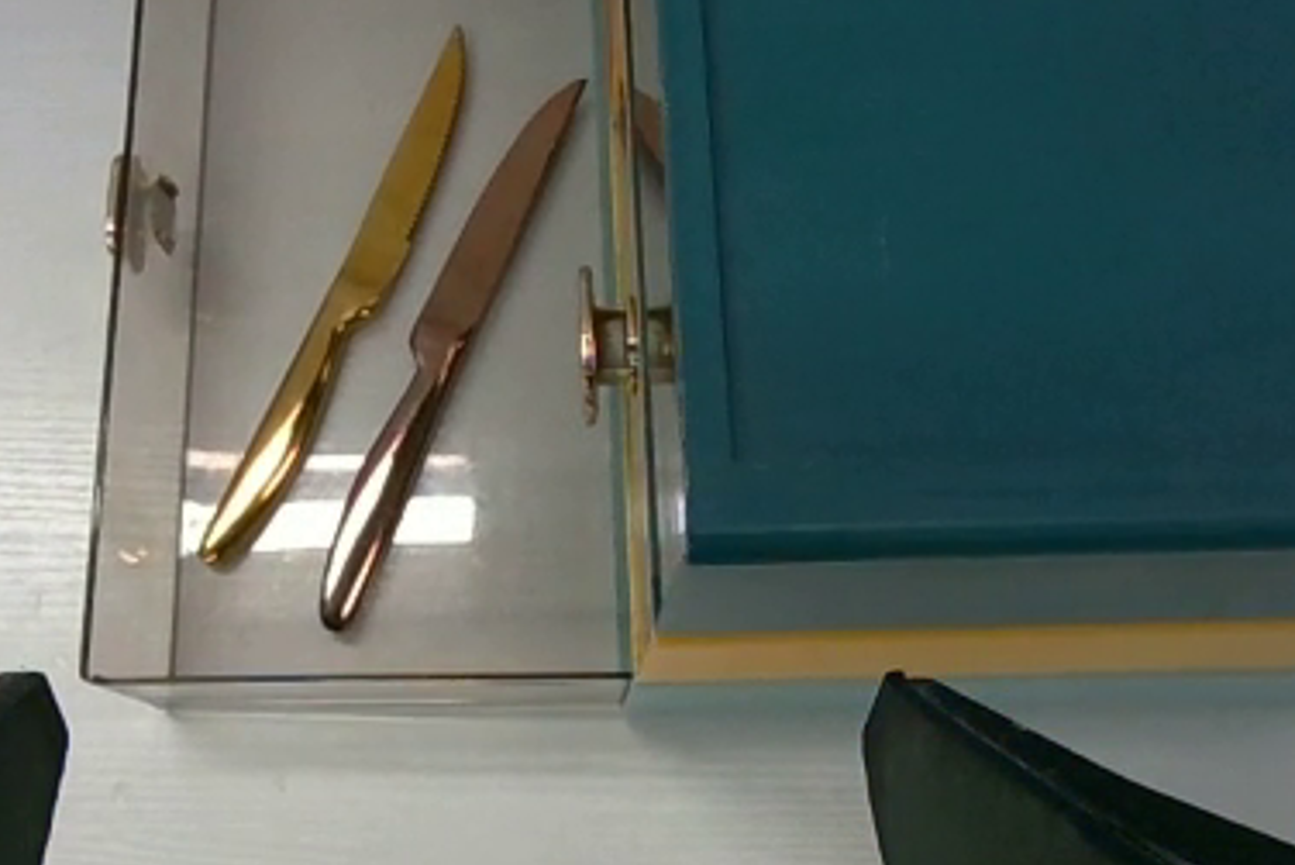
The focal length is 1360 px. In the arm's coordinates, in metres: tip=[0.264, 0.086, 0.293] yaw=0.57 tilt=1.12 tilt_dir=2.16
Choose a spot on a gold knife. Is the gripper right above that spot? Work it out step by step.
Gold knife: at (284, 435)
Spot straight below the gripper: (518, 820)
Gap right in the picture: about -0.078 m
Gap up in the picture: about 0.129 m
Picture right, in the arm's axes = (cos(yaw), sin(yaw)) = (cos(0.57), sin(0.57)) = (0.842, 0.540)
Picture up, in the arm's axes = (-sin(yaw), cos(yaw)) = (-0.540, 0.842)
Move = gap right * picture right + gap up * picture up = -0.078 * (0.842, 0.540) + 0.129 * (-0.540, 0.842) = (-0.135, 0.066) m
New position = tip + move = (0.264, 0.086) + (-0.135, 0.066) = (0.129, 0.152) m
Length of the move = sqrt((-0.135)^2 + 0.066^2) = 0.150 m
Lined up (within 0.02 m)? 0.150 >= 0.02, so no
